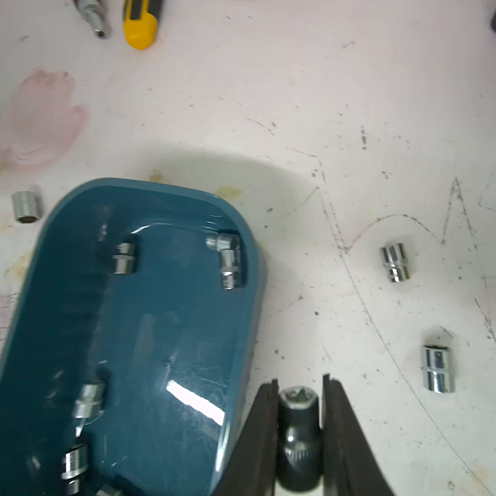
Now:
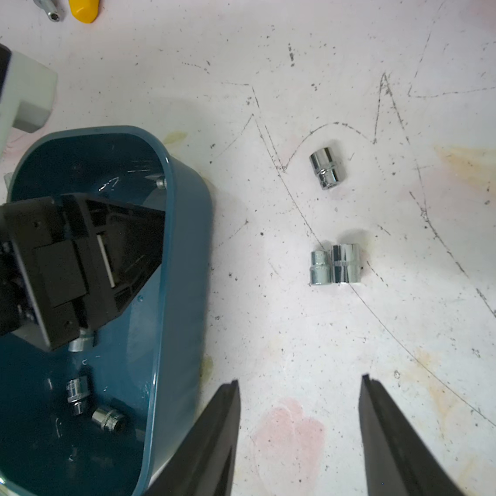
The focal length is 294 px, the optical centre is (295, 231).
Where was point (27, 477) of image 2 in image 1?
out of view
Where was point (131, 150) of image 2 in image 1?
[193, 208]
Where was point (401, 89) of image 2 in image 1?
[472, 197]
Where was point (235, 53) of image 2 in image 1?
[304, 122]
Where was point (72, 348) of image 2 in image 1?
[77, 414]
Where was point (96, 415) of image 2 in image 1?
[101, 494]
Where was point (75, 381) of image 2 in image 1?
[75, 453]
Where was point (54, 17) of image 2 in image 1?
[100, 34]
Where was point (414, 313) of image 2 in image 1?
[473, 423]
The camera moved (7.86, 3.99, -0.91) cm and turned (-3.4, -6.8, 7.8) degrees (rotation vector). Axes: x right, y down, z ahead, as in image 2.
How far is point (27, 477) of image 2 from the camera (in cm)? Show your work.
Same point in image 1: out of view, so can't triangulate
Depth by eye ≈ 21.8 cm
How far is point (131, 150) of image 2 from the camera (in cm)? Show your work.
Same point in image 1: (193, 208)
Lens distortion: small, but non-square pixels can throw off triangulation
Depth by eye ≈ 23.4 cm
